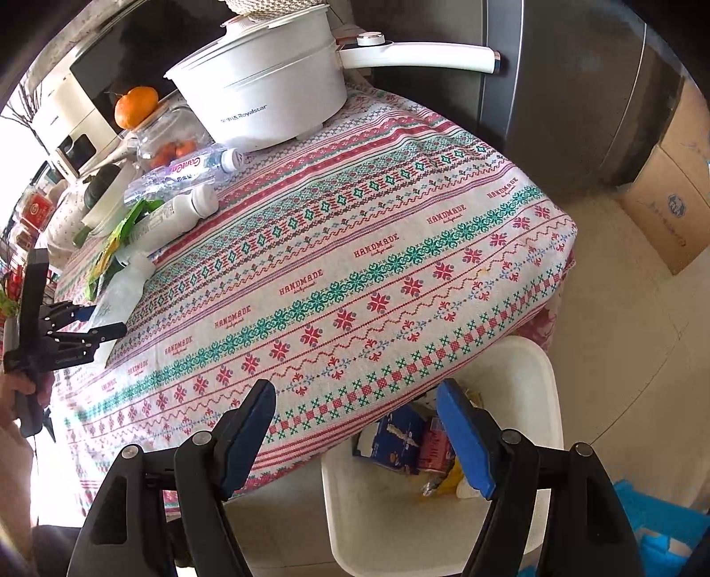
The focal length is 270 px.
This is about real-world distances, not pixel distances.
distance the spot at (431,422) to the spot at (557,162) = 53.8 cm
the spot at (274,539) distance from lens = 39.6 cm
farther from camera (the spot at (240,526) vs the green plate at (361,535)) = Not in this picture
